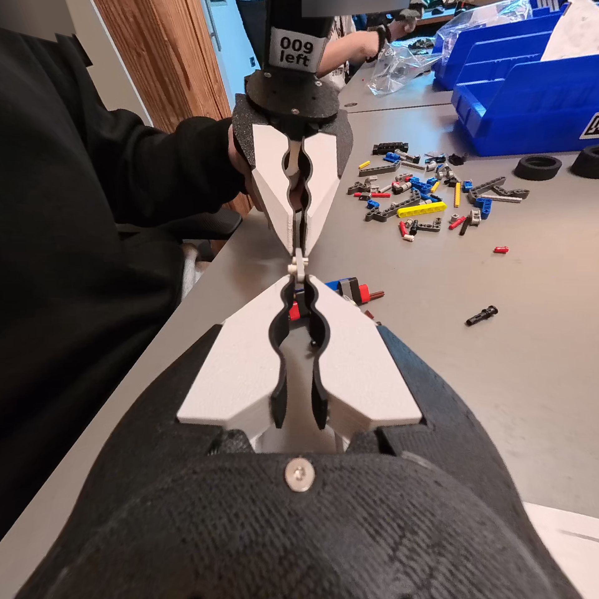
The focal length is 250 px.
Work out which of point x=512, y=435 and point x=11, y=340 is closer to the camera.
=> Point x=512, y=435
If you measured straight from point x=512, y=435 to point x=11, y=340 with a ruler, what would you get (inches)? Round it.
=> Around 13 in
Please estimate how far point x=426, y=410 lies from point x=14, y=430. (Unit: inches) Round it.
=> Around 11 in
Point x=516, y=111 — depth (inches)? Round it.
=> Around 13 in
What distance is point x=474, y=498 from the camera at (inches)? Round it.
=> Around 2 in
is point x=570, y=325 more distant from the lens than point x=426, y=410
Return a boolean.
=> True
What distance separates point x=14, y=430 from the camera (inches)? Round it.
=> Around 7 in
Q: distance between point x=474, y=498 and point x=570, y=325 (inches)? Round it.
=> Around 8 in
